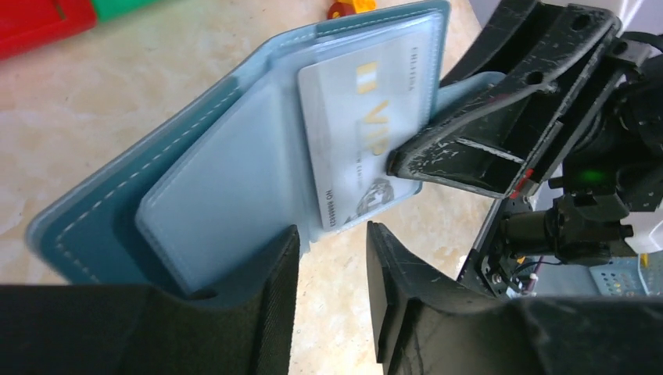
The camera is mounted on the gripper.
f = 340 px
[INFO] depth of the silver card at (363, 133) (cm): 13.6
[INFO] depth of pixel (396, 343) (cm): 8.8
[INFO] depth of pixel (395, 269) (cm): 9.7
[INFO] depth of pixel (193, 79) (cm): 24.4
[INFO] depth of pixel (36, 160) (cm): 18.1
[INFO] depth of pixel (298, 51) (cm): 10.0
